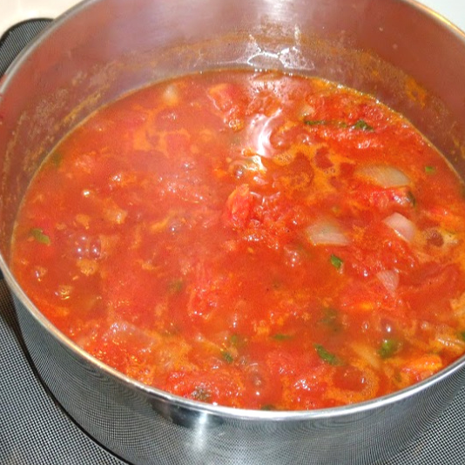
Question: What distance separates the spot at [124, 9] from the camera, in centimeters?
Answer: 54.7 cm

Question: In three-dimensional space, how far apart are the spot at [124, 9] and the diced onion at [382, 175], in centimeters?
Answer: 14.9 cm

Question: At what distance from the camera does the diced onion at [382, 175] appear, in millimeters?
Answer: 568 mm

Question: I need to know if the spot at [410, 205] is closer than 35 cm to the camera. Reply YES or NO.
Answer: NO

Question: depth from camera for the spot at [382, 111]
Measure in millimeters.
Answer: 600 mm

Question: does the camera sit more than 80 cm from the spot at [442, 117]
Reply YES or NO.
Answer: NO

